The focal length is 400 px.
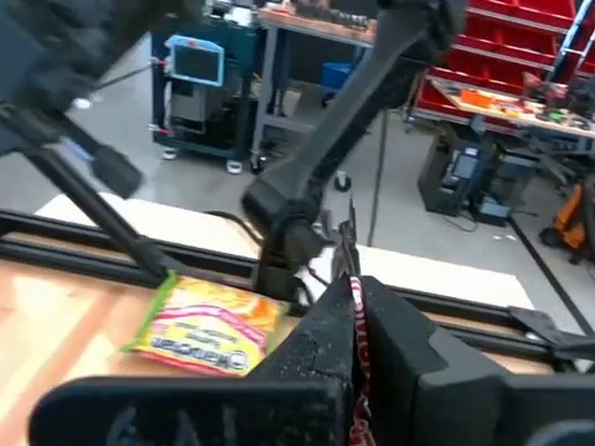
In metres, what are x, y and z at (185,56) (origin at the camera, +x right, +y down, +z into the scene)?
(-0.627, -0.932, 2.253)

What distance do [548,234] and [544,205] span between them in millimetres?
675

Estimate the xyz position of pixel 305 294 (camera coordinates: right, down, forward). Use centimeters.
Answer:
(1.0, 8.8, 49.5)

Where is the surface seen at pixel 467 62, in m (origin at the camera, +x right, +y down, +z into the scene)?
(1.678, -1.579, 3.878)

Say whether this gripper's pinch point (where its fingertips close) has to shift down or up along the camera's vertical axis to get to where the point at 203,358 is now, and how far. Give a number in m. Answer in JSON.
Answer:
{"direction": "down", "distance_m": 0.113}

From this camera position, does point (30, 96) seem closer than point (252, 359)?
Yes

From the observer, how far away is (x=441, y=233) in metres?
2.487

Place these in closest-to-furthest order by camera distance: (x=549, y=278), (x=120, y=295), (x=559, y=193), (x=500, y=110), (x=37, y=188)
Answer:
(x=120, y=295)
(x=37, y=188)
(x=549, y=278)
(x=500, y=110)
(x=559, y=193)

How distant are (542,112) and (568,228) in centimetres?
81.3

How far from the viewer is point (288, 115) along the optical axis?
269.6cm

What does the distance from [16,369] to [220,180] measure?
7.212 ft

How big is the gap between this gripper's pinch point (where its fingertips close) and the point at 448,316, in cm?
47.3

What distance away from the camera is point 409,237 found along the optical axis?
2.385 m

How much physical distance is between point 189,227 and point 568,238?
2696mm

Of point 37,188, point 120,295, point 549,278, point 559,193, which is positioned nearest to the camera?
point 120,295

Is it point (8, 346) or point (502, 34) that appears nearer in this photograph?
point (8, 346)

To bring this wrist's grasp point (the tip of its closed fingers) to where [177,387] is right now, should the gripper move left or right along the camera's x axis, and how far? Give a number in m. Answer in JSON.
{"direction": "left", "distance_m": 0.024}

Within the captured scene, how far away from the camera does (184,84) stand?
98.10 inches

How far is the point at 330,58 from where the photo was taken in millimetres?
3556

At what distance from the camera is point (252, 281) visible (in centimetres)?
50.3

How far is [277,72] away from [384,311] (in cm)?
265.3

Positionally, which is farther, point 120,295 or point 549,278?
point 549,278

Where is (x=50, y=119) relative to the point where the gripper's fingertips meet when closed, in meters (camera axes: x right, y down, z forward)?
(-0.159, -0.080, 0.129)

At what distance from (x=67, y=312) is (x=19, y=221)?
16.6 centimetres

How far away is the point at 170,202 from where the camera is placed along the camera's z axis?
2198mm

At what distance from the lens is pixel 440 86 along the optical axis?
2889 mm

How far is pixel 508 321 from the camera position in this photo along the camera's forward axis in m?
0.528
